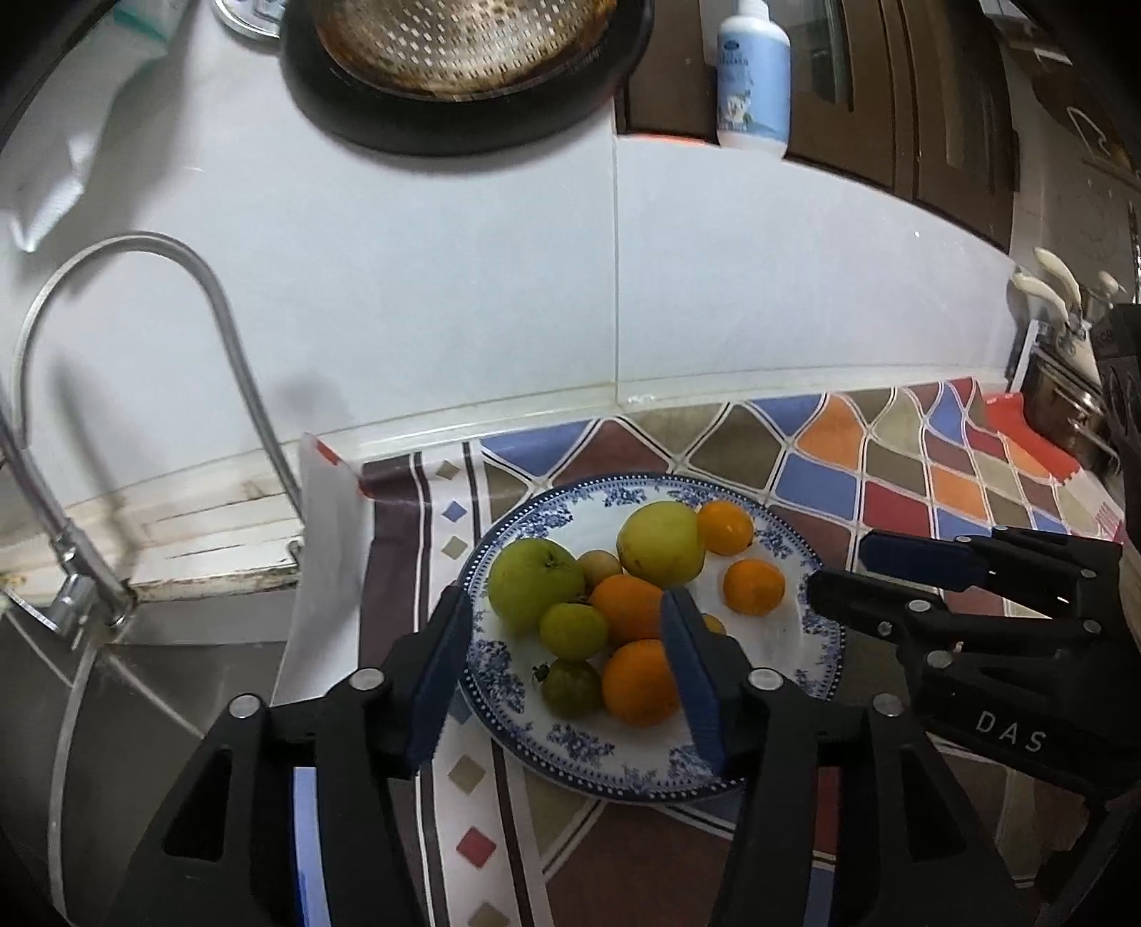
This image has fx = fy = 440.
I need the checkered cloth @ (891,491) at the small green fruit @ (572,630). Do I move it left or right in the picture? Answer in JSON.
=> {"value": "left"}
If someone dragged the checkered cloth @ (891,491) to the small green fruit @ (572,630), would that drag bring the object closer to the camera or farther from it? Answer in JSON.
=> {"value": "closer"}
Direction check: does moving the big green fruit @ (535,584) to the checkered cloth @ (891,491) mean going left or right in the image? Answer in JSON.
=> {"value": "right"}
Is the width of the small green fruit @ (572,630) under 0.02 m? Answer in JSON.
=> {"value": false}
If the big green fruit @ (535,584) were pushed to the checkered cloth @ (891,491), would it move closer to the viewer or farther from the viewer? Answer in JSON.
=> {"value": "farther"}
